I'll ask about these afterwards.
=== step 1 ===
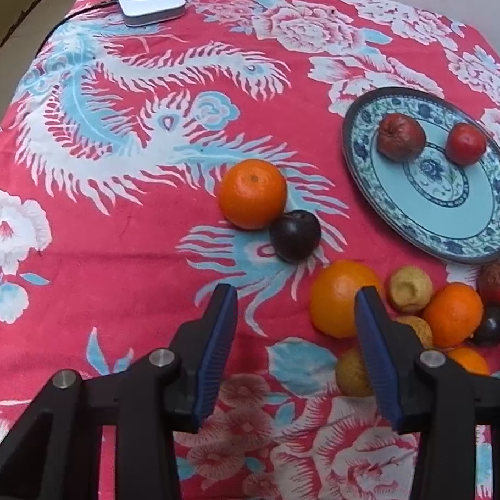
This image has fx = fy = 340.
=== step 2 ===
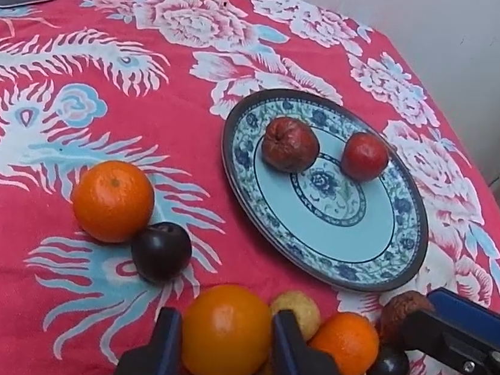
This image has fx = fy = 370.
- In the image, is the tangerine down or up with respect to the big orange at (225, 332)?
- up
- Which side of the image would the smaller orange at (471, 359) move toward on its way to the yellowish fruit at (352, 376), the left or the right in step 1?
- left
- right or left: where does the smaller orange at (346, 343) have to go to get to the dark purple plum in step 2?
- left
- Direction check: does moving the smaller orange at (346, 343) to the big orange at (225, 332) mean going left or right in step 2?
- left
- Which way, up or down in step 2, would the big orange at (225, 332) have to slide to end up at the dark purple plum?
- up
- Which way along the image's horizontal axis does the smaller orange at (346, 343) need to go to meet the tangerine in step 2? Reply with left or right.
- left
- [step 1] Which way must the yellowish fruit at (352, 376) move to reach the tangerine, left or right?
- right
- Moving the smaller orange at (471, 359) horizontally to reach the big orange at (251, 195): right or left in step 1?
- left
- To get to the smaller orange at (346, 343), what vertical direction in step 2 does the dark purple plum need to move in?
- down
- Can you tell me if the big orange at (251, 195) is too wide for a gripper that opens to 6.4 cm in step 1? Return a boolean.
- false
